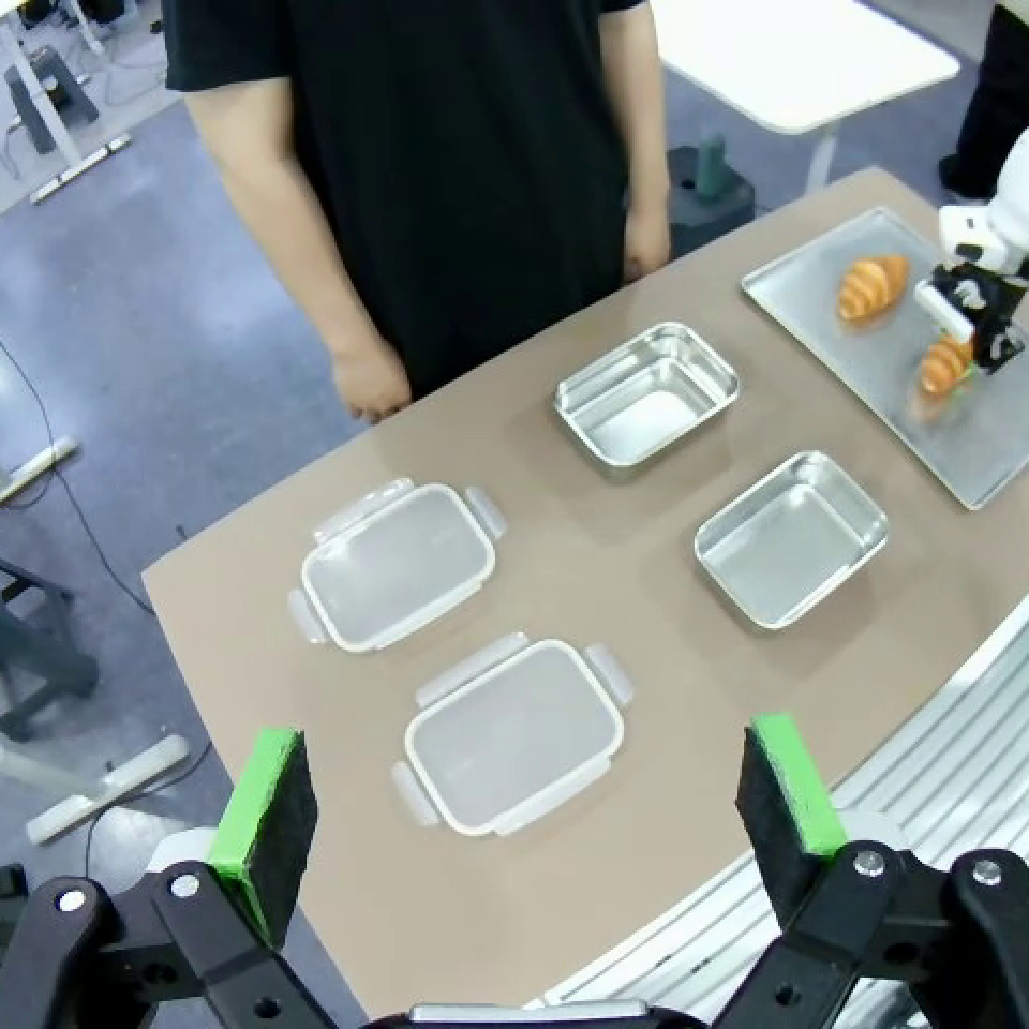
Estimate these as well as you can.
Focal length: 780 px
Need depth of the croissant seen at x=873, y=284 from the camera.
87.7 centimeters.
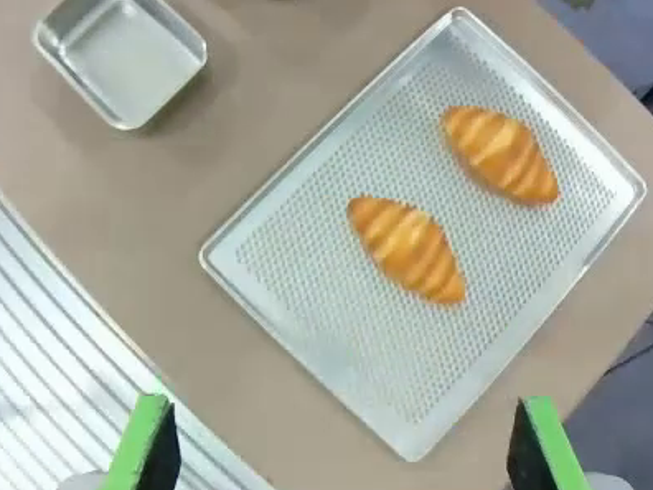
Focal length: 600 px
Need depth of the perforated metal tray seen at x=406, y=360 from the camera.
59.3 centimeters.
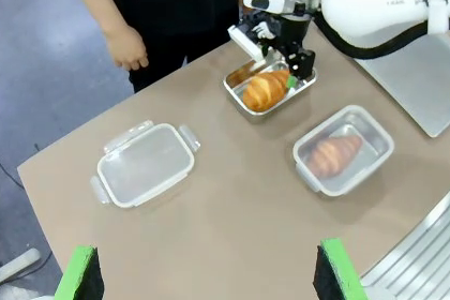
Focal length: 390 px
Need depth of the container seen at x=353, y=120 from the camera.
77.9 centimeters.
